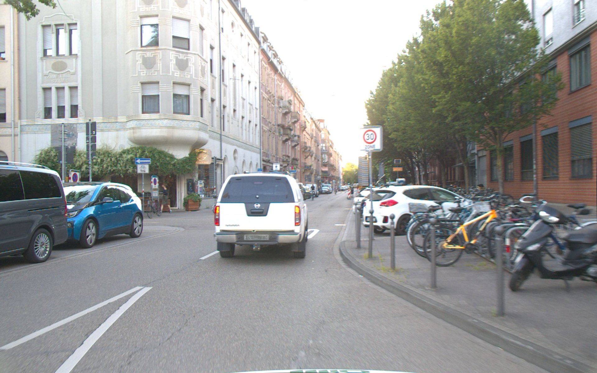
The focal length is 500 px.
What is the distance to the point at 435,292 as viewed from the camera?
6773mm

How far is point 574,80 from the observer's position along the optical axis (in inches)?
921

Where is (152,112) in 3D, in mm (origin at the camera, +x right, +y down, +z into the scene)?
(-8840, -3937, 29350)

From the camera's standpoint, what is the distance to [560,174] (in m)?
24.5

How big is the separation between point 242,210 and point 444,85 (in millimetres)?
17738

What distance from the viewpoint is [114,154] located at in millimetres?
29093

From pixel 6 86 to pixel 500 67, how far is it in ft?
92.5

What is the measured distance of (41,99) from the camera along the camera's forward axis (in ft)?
100

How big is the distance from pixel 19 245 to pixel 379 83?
40848 millimetres

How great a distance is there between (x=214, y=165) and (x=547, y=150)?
21.9 metres

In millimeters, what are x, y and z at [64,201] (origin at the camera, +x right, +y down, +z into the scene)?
(-5074, 361, 10668)

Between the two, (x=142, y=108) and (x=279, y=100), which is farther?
(x=279, y=100)

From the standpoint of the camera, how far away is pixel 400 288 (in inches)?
282

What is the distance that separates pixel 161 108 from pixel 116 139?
3.58 meters

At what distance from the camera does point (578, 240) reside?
21.3ft

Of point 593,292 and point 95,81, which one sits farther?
point 95,81

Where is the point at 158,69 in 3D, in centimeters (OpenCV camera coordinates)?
(-835, -625, 2887)

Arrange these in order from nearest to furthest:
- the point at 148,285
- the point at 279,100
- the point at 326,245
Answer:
the point at 148,285
the point at 326,245
the point at 279,100

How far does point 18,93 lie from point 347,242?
26385 mm

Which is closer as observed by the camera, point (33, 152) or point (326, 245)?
point (326, 245)

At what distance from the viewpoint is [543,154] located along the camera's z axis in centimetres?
2702

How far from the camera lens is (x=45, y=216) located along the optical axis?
994cm

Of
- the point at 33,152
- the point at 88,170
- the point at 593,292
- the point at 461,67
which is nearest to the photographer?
the point at 593,292
